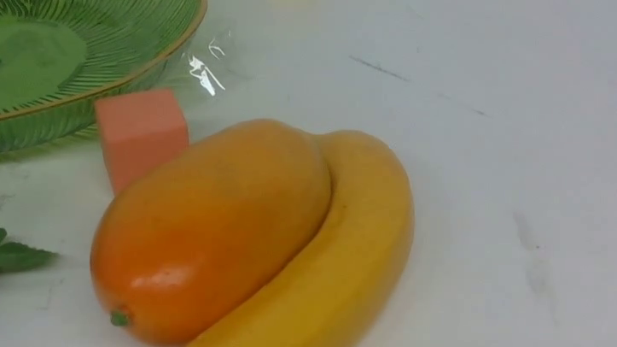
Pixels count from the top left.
From where the picture was taken, the banana is about 24.4 centimetres away.
The banana located at (283,315) and the mango located at (206,228) are 3.7 centimetres apart.
Edge to edge, the mango spans 5.9 centimetres.
